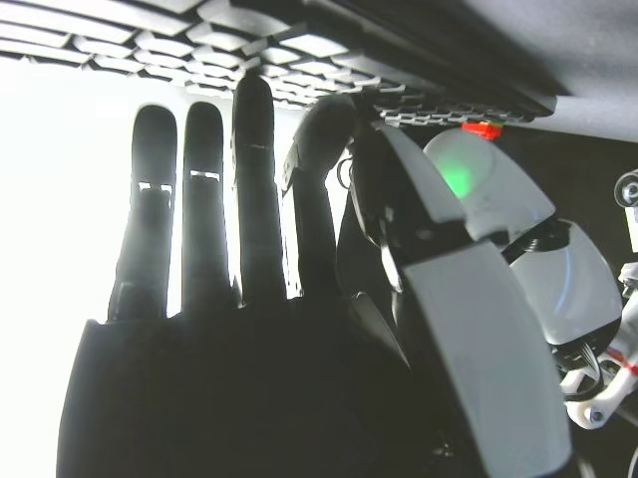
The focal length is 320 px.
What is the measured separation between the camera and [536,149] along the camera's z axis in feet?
1.612

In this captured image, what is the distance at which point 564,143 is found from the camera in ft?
1.523

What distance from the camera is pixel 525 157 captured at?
1.649 feet
